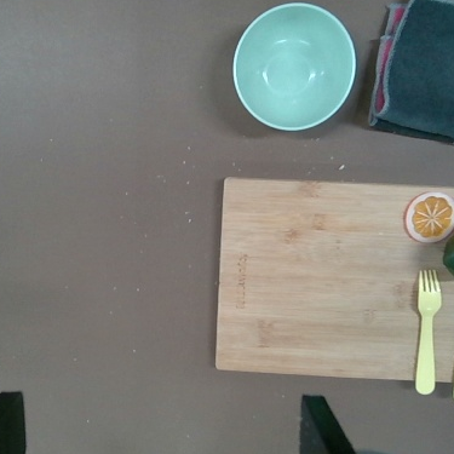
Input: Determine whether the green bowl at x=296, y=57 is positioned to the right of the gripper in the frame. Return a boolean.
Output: True
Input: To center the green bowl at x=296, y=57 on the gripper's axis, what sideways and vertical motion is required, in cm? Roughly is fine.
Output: 12 centimetres to the right, 21 centimetres up
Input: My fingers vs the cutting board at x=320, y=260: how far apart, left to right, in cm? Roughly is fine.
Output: 16 centimetres to the right
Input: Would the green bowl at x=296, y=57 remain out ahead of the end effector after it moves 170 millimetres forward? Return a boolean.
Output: True
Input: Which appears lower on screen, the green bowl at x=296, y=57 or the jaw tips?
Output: The jaw tips
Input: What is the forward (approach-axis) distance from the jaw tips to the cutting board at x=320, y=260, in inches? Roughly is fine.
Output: Approx. 15 inches
